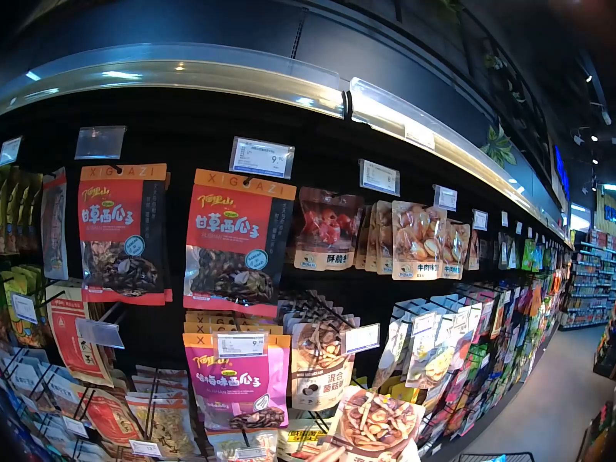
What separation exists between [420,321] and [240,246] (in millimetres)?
376

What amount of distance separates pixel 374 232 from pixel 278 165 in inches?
12.04

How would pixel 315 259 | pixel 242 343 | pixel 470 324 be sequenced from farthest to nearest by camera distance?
pixel 470 324 → pixel 315 259 → pixel 242 343

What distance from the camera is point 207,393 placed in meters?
0.324

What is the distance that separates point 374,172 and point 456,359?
2.383ft

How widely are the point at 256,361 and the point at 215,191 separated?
295 mm

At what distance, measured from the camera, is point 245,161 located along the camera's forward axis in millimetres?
270

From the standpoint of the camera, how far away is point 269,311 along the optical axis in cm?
41.0

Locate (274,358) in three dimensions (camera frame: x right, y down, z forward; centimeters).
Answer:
(-6.0, 22.1, 36.8)

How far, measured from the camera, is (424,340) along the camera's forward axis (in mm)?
544

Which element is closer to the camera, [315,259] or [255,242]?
[255,242]

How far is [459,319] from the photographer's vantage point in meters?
0.485

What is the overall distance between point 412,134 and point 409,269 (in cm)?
26.1

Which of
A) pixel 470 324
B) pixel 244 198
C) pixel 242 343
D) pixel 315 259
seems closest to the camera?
pixel 242 343

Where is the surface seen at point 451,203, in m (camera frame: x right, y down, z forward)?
(0.293, -0.058, 0.419)

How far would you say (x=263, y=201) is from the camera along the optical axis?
393 millimetres

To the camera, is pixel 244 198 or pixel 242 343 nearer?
pixel 242 343

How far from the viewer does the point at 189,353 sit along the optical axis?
1.078ft

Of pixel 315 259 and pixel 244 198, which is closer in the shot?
pixel 244 198

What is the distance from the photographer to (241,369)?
345mm

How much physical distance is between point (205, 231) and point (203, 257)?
0.145 feet

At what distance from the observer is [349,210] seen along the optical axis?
488 millimetres

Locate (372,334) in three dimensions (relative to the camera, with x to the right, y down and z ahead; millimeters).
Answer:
(110, 178, 369)
